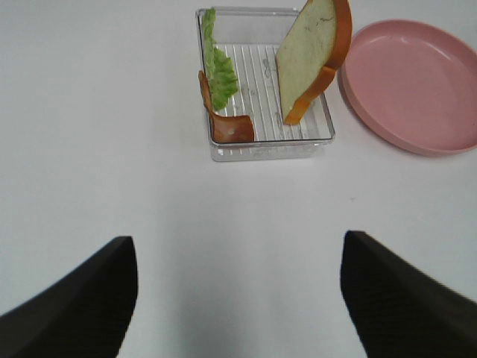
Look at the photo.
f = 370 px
To push the bread slice @ (x=311, y=52) toward the gripper, which side of it should your hand go on, left or right, as seen from the camera? Return JSON. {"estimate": "right"}
If the bread slice @ (x=311, y=52) were pushed to the right in the image, would it end up nearer the photo's centre? Return JSON. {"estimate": "no"}
